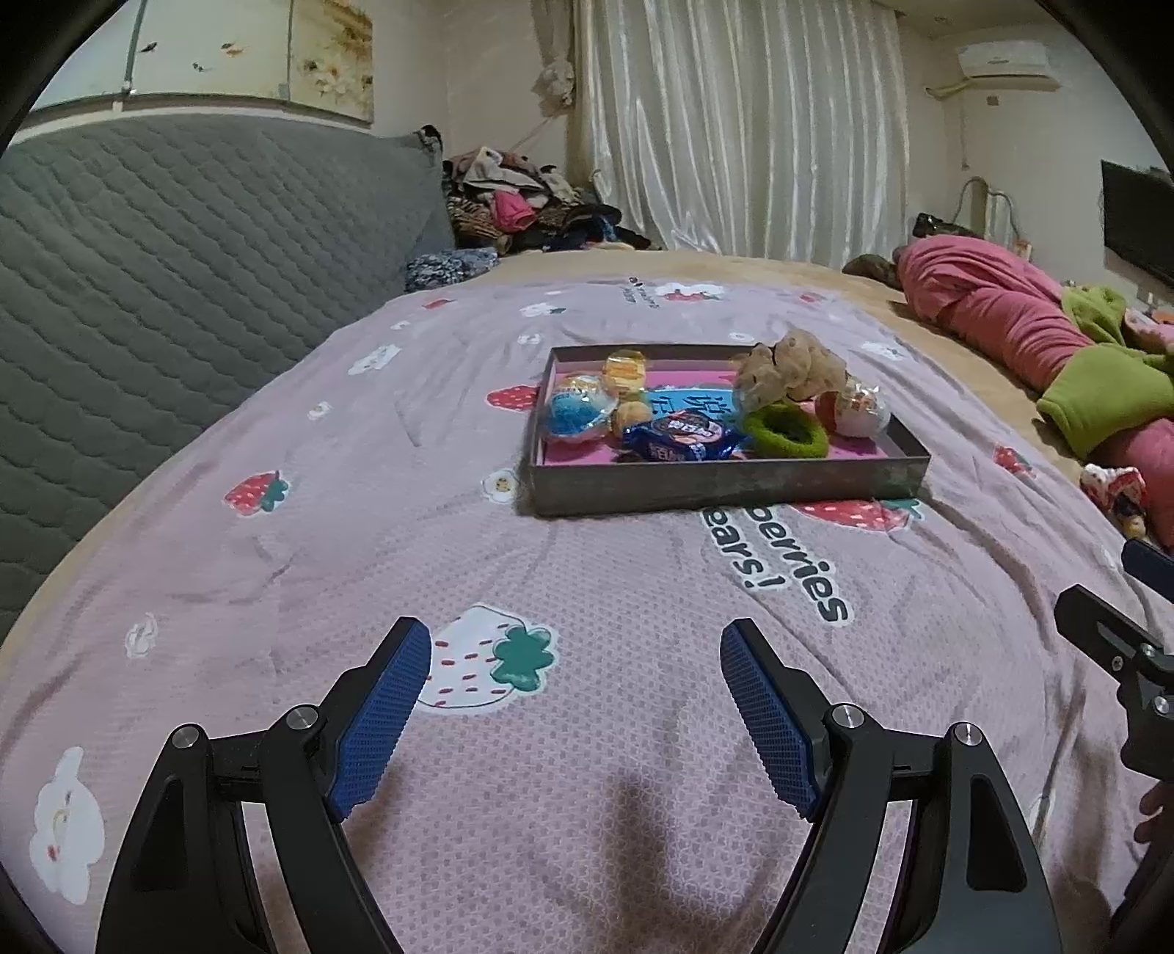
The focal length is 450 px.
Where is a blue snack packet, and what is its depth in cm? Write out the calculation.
Pixel: (687, 435)
Edges: (622, 437), (741, 434)
Size in the image = sqrt((741 - 622)^2 + (437 - 434)^2) = 119 px
True size ≈ 8.8 cm
Distance from the camera = focal length * true size / size in the image = 450 * 8.8 / 119 = 33.3 cm
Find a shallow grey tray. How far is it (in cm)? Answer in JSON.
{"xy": [569, 488], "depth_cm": 28.8}
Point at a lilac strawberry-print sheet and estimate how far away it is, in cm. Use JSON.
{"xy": [577, 789], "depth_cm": 14.3}
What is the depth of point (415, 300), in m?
0.818
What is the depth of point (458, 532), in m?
0.271
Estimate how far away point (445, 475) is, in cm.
32.2
